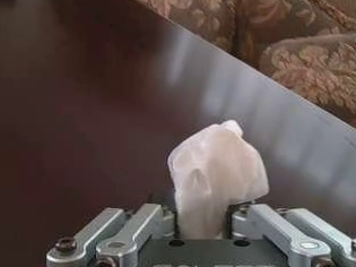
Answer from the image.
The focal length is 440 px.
- Please identify which of the point at (x=312, y=172) and the point at (x=39, y=9) is nearest the camera. Answer in a sentence.
- That would be the point at (x=312, y=172).
- Which of the point at (x=238, y=1) and the point at (x=114, y=44) is the camera farther from? Tell me briefly.
- The point at (x=238, y=1).
- Compare the depth of the point at (x=7, y=36) and the point at (x=71, y=143). Which is farther? Tell me briefly.
- The point at (x=7, y=36), by depth.
- how far is it the point at (x=312, y=172) to the point at (x=114, y=44)
Tell me briefly.
- About 199 mm apart.
- I'd like the distance from the camera to the point at (x=184, y=13). Answer in a sentence.
- I'd estimate 1288 mm.
- how far the point at (x=7, y=36) from the point at (x=238, y=1)
Answer in a sentence.
- The distance is about 1229 mm.
